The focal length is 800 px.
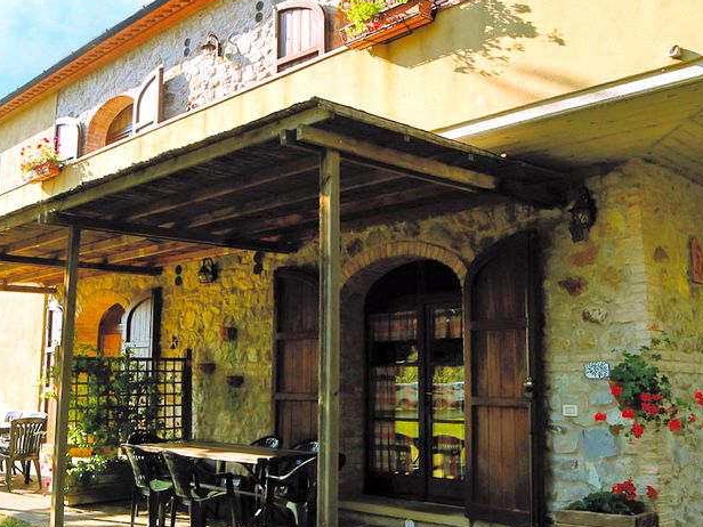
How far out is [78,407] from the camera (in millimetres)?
8759

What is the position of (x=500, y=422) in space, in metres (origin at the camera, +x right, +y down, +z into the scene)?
(1.19, 1.29, 6.68)

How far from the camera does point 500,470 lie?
21.8 ft

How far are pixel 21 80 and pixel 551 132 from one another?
10.1m

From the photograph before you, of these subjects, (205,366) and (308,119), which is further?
(205,366)

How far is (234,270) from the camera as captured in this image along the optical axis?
930 cm

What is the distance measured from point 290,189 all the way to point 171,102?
450 centimetres

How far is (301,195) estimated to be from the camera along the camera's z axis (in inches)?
255

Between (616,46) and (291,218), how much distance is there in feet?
10.9

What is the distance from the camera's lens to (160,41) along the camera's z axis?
1044cm

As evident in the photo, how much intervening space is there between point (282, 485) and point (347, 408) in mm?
1733

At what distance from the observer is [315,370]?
802 centimetres

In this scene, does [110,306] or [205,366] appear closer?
[205,366]

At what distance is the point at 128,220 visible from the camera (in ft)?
23.3

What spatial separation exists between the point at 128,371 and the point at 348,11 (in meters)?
4.99

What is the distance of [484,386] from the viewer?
22.4 feet

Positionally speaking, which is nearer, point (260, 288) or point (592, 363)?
point (592, 363)

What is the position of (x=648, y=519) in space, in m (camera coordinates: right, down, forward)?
(2.05, 1.78, 5.84)

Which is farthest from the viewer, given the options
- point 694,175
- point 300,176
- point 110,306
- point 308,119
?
point 110,306

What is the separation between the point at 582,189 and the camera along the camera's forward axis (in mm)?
6447

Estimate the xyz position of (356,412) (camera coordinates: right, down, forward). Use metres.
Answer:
(0.03, 1.51, 8.19)

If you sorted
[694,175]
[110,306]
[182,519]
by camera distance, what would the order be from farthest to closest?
[110,306], [182,519], [694,175]

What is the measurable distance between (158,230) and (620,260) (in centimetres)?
398
